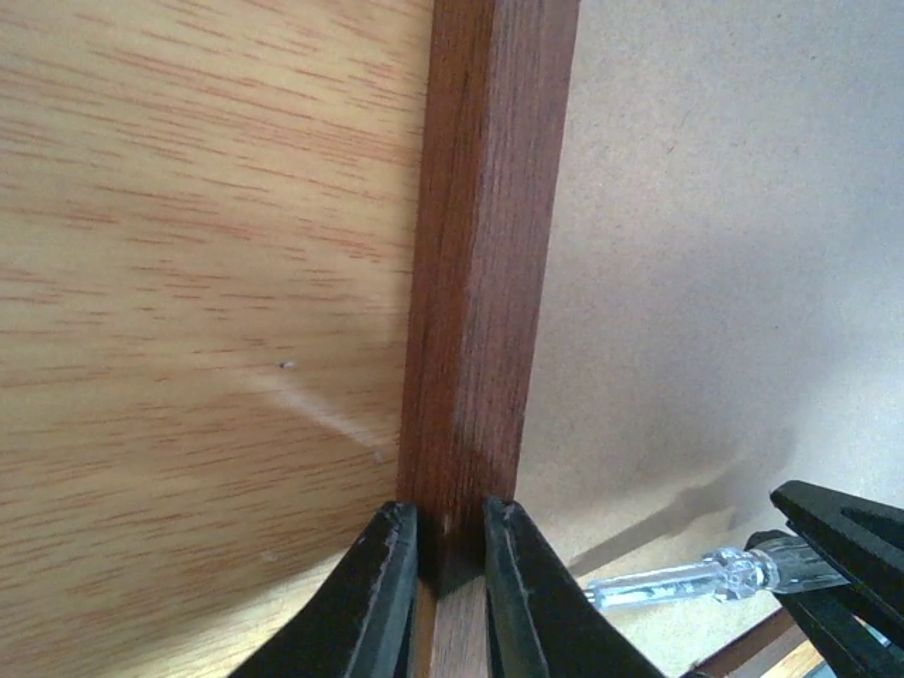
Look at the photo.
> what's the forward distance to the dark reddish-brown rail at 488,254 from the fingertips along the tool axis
0.9 cm.
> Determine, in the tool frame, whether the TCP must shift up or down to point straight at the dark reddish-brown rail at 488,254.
Up.
